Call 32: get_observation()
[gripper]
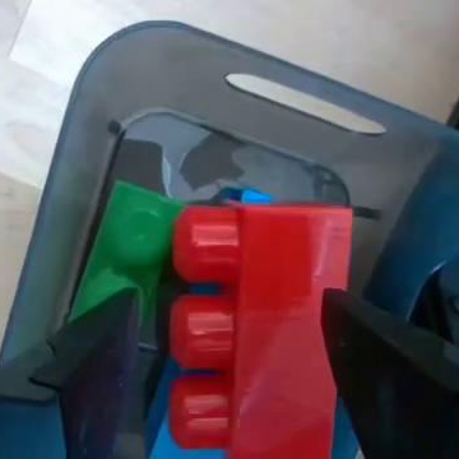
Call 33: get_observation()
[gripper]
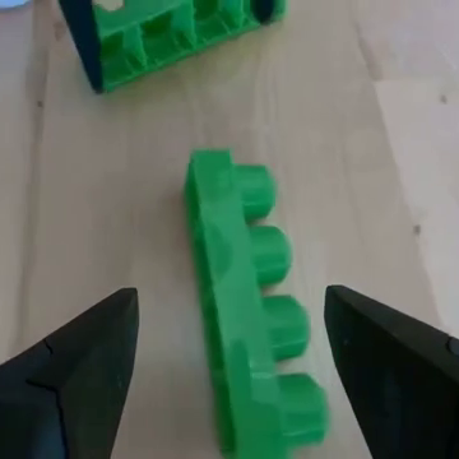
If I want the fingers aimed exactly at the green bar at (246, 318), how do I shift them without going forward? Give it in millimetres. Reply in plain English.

Just 10 mm right and 27 mm down.

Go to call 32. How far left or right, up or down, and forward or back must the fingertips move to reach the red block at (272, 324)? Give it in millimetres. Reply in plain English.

It's 19 mm right, 29 mm down and 33 mm forward.

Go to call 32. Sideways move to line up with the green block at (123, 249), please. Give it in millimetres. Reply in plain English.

About 34 mm left, I think.

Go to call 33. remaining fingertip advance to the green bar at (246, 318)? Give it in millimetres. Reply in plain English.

About 33 mm.

